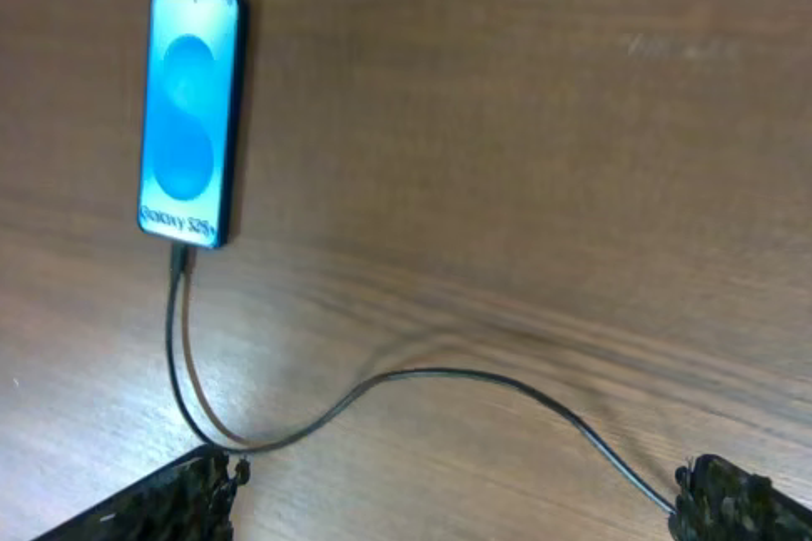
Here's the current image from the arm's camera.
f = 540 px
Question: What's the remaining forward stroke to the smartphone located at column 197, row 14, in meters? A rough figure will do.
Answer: 0.30 meters.

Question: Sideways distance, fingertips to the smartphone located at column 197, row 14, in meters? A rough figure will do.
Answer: 0.17 meters left.

